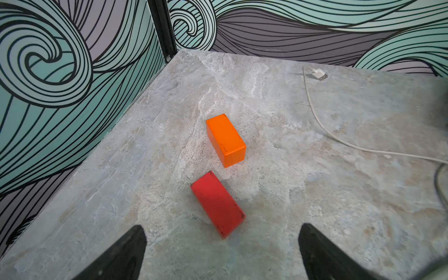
(1) If the gripper fingers can only open to 4 cm, is the red block at (224,212) too wide to fit between them? (Y/N)
Solution: N
(2) Please state how far the orange block at (227,143) has to travel left/right, up/down and forward/back, in directions relative to the camera, to get to the red block at (224,212).
Solution: 0.4 cm to the left / 6.4 cm down / 3.0 cm back
